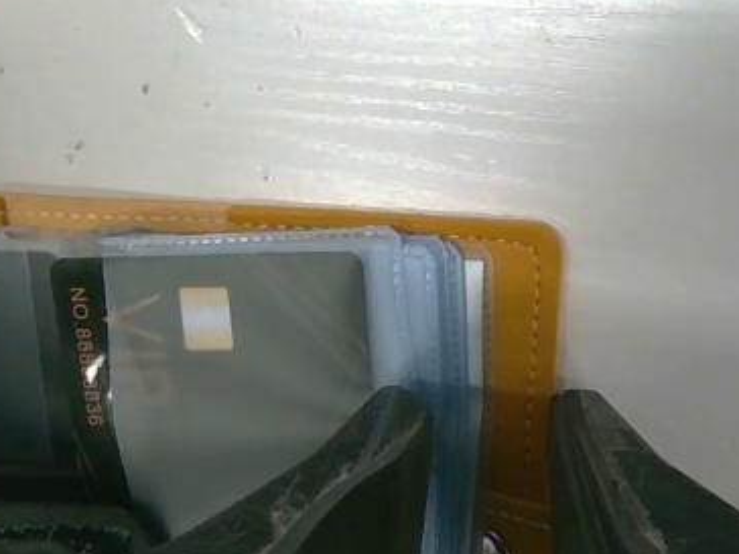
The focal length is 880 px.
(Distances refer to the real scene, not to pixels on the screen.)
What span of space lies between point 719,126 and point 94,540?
0.12 metres

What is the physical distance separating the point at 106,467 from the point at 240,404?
0.03 m

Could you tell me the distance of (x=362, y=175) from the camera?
150 millimetres

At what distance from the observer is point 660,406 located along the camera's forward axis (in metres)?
0.14

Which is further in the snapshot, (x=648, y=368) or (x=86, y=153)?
(x=86, y=153)

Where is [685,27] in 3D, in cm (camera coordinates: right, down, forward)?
(4.8, -3.8, 12.7)

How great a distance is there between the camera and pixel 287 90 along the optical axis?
5.94 inches

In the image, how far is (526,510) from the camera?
148 millimetres

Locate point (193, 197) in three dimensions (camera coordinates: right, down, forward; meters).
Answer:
(-0.030, -0.014, 0.161)

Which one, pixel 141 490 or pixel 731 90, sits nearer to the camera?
pixel 731 90

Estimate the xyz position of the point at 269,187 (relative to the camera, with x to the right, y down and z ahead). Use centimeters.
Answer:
(-1.7, -1.5, 15.6)

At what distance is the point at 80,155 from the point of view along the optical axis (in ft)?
0.55

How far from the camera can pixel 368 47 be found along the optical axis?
14.5 centimetres

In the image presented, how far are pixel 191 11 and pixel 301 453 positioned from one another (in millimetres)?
77

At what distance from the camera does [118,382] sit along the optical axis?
0.539ft

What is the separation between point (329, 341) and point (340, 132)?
0.115 feet

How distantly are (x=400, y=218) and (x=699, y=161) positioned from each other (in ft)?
0.16

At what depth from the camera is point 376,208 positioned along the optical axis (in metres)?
0.15

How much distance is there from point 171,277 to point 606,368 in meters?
0.08

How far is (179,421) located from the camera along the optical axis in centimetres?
16.2

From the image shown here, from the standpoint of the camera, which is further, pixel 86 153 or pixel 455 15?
pixel 86 153
